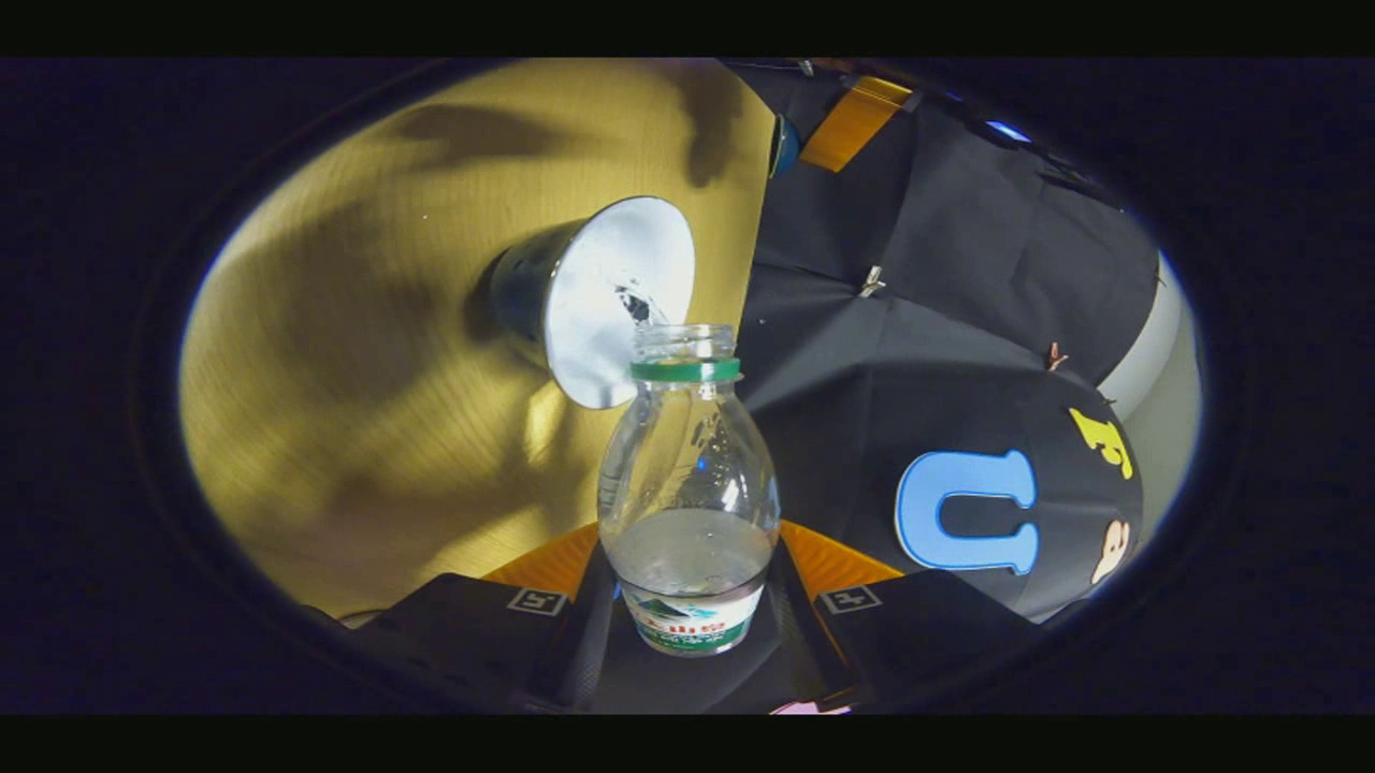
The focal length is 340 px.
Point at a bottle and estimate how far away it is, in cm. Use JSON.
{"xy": [690, 490], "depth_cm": 9.5}
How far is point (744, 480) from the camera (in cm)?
9.8
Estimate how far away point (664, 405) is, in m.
0.098
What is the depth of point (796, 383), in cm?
56.8
